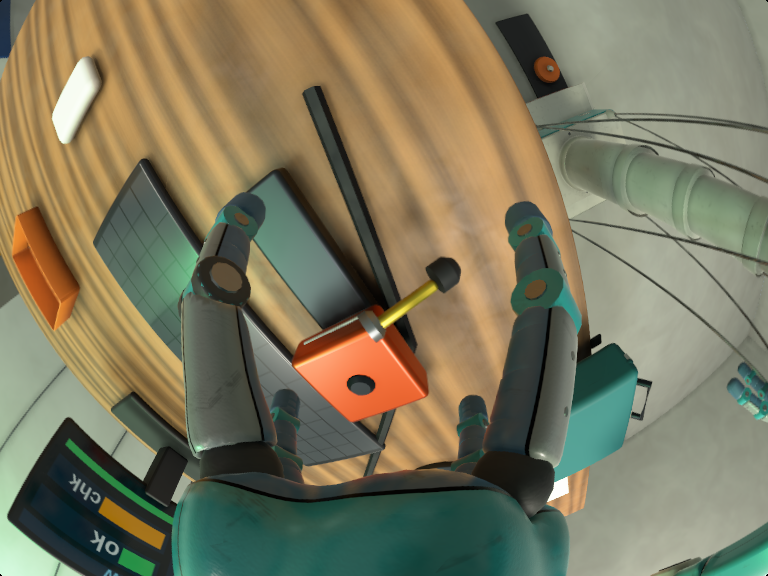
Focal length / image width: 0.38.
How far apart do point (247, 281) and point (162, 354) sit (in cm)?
39.9

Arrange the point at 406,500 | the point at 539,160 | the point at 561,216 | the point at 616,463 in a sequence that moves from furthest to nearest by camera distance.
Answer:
the point at 616,463 > the point at 561,216 > the point at 539,160 > the point at 406,500

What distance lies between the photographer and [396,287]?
0.861ft

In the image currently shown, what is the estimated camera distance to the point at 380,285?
0.256 meters

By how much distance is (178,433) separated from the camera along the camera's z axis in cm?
42.1

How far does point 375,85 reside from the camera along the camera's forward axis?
0.609 ft

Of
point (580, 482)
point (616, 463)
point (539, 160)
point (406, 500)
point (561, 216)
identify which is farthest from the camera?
point (616, 463)

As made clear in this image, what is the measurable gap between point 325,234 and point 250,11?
0.221m

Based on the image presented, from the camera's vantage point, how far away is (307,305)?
0.249 meters

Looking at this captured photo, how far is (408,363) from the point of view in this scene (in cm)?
21.8

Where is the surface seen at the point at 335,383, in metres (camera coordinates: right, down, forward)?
(-0.039, 0.078, 0.224)

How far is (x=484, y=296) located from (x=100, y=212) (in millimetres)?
464

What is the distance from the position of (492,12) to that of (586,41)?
0.419 meters

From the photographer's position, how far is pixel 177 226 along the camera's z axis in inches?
8.85

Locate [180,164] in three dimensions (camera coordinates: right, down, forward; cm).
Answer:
(-19.4, -11.8, 21.0)

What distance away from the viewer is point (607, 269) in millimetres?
1104

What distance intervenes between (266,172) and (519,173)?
21.6cm

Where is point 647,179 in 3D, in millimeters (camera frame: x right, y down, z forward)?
(525, -216, 374)

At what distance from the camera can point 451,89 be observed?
185 millimetres

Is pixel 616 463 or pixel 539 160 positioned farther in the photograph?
pixel 616 463

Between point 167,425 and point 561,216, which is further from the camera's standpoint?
point 167,425

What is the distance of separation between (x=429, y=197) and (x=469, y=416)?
170 millimetres
